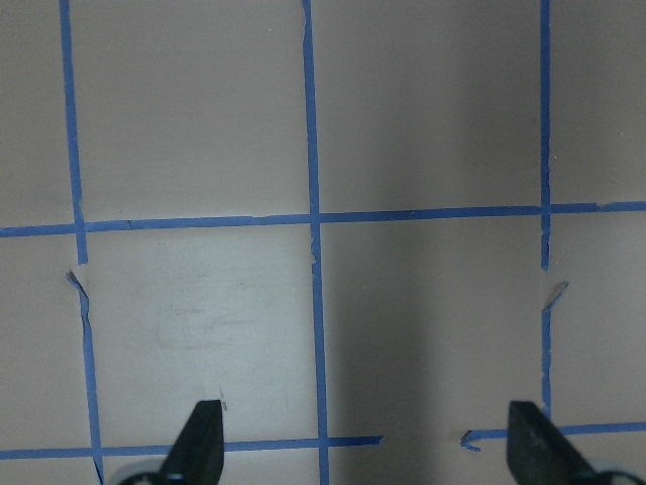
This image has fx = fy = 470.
- Distance from the point at (429,228) to the point at (408,101), in mm?
= 132
- How far is the point at (36,193) away from the point at (480,123), in mm?
= 459
- Which is closer to where the photo was taken from, the point at (523,465) or the point at (408,101)?
= point at (523,465)
- How far is the point at (465,116) from where the picture was taken, in mm?
= 479
- The point at (36,193) is how far from the camera, in mm?
= 477
- What's the range from the camera to the point at (429,228), in mm?
= 486
- What is the Euclidean distance between the point at (523,465) and the point at (552,194), in mm?
= 411
- How far does the camera sit from the point at (552,194), in mm?
= 486
